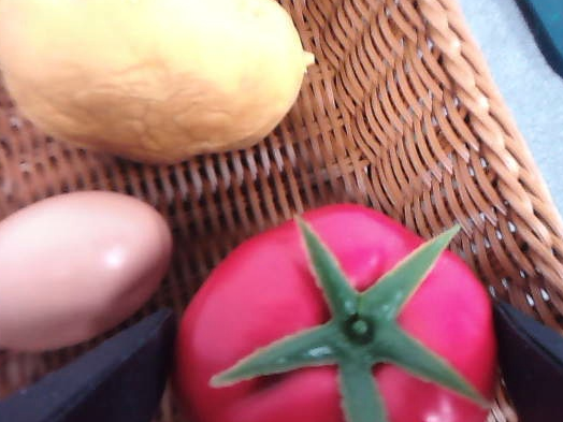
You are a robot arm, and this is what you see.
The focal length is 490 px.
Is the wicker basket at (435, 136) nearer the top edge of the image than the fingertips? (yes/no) Yes.
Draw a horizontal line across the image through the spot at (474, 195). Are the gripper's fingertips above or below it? In the image, the gripper's fingertips are below the spot at (474, 195).
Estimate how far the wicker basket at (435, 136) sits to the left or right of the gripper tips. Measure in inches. It's 1.2 in to the right.
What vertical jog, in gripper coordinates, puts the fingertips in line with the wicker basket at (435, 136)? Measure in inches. The up/down offset of the wicker basket at (435, 136) from the tool axis, in gripper coordinates, is 1.4 in up.
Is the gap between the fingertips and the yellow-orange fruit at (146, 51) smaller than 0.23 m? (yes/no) yes
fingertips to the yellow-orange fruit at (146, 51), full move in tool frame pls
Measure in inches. Move 2.1 in to the left, 2.5 in up and 1.5 in forward.
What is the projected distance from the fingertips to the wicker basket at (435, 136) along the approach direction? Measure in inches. 2.0 in more.
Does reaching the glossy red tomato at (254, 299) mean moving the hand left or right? I'd say left.
